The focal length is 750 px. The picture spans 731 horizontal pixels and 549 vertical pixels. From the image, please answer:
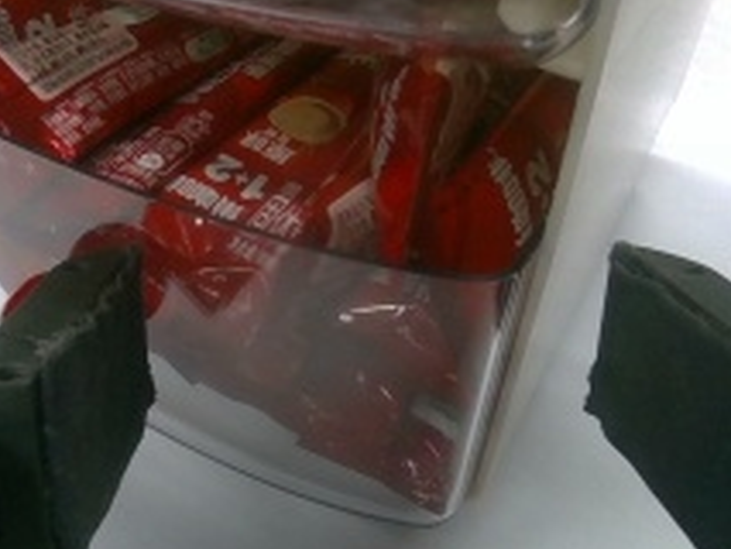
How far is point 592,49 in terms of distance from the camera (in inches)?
2.86

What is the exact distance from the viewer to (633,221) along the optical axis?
219 mm

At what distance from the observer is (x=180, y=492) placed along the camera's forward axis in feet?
0.499

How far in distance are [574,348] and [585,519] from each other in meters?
0.044

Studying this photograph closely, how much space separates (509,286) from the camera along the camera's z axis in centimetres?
7.7

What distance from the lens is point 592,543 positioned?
14.9 centimetres

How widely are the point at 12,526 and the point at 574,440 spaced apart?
0.126 metres

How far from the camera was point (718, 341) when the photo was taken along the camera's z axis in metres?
0.079

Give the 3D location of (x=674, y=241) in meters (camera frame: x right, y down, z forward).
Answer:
(0.085, -0.009, 0.213)

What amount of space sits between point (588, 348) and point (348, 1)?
0.419ft

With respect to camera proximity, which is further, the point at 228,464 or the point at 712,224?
the point at 712,224

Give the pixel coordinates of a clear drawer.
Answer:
(265,327)

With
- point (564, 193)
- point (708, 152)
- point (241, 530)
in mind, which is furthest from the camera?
point (708, 152)

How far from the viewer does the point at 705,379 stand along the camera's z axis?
0.081 meters

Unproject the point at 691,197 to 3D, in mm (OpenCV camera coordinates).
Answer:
(95, -23, 227)

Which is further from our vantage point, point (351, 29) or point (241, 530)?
point (241, 530)

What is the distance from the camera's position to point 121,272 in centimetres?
8.5

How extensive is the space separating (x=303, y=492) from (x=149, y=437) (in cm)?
3.8
